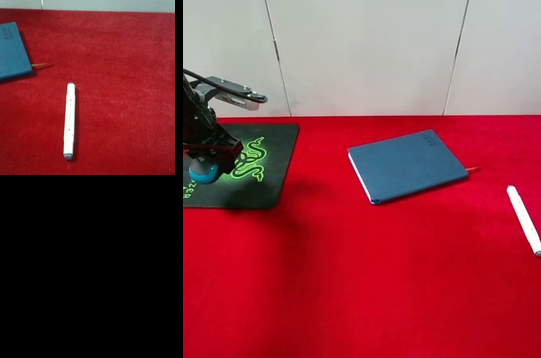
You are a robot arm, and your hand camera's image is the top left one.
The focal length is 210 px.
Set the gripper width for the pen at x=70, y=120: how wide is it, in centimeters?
1.9 centimeters
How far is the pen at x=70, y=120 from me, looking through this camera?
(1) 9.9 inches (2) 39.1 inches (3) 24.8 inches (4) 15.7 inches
(4) 15.7 inches
